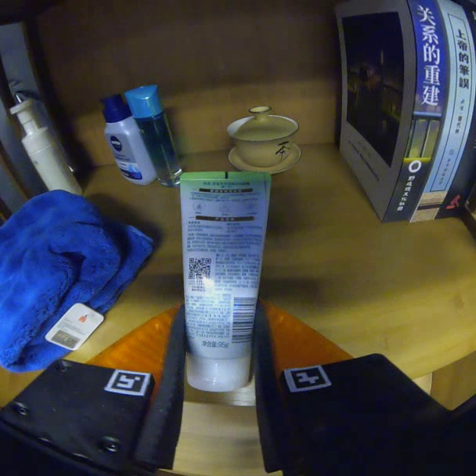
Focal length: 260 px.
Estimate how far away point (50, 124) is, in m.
0.322
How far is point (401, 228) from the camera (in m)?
0.208
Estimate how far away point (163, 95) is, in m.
0.334
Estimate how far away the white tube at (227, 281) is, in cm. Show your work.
Physical size ≈ 3.6 cm
Edges: (184, 281), (260, 281)
Size in the image = 260 - 184 = 76 px
Distance = focal length * physical size / size in the image = 260 * 3.6 / 76 = 12.3 cm
